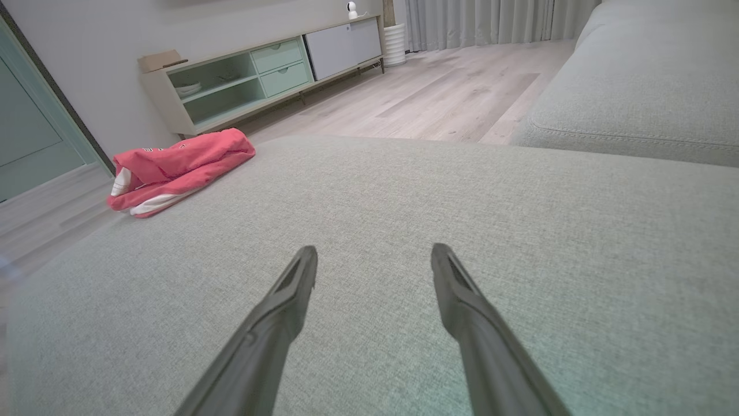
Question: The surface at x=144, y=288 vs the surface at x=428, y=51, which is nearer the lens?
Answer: surface at x=144, y=288

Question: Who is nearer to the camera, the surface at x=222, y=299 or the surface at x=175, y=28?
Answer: surface at x=222, y=299

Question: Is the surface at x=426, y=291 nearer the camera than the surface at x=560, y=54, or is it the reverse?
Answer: surface at x=426, y=291

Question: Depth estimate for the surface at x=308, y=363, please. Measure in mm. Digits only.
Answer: 151

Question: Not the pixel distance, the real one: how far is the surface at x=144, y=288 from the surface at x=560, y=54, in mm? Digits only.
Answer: 2935

